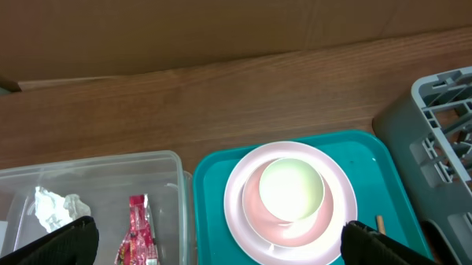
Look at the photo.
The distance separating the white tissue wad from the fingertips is 35.7 cm.
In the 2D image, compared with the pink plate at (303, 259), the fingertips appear higher.
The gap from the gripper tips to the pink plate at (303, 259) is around 29.9 cm.
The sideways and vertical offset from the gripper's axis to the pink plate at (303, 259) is 11.1 cm to the right and 22.2 cm down.
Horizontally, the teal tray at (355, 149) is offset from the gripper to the right.
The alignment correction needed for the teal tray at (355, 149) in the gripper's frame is 21.3 cm to the right and 11.6 cm down.
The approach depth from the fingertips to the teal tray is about 28.6 cm.
